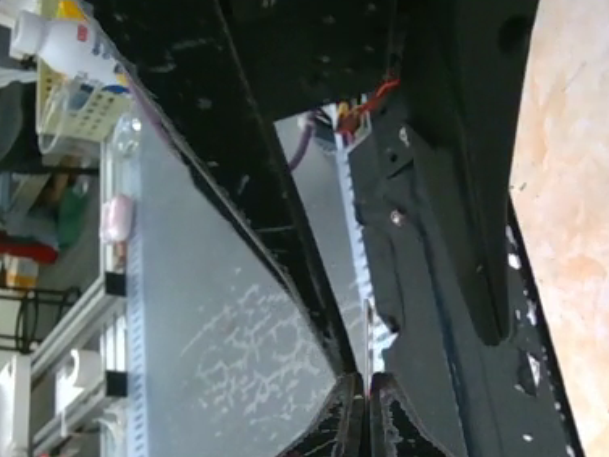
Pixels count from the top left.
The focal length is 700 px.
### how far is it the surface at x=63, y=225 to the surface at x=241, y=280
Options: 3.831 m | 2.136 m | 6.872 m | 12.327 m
3.831 m

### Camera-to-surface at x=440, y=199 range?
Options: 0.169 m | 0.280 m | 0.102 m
0.169 m

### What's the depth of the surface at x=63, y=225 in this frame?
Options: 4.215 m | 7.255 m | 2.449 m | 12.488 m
4.215 m

